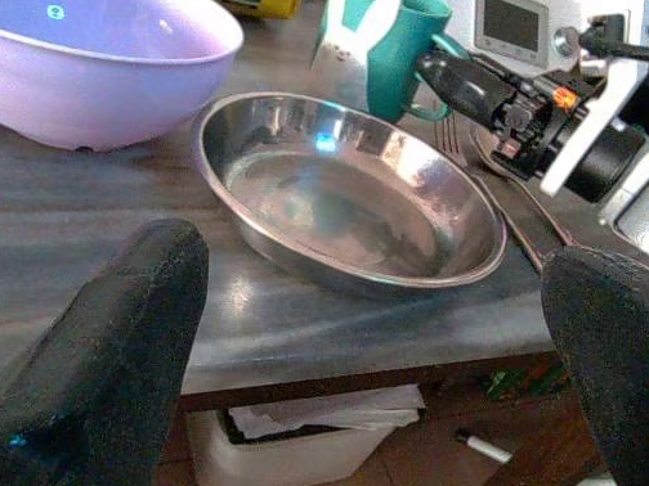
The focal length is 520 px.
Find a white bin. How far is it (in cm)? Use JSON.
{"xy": [233, 472], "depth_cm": 75.9}
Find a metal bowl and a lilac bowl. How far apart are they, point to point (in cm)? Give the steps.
Metal bowl: at (341, 198), depth ≈ 29.8 cm
Lilac bowl: at (41, 13), depth ≈ 27.2 cm
Gap in the image plane ≈ 18.6 cm
Depth gap = 29.8 - 27.2 = 2.6 cm
Straight-line distance = √(gap in the image plane² + depth gap²) = √(18.6² + 2.6²) = 18.8 cm
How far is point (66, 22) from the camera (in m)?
0.280
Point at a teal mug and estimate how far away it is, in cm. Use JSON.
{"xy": [421, 19], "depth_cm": 31.0}
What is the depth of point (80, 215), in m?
0.220
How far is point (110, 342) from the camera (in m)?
0.063
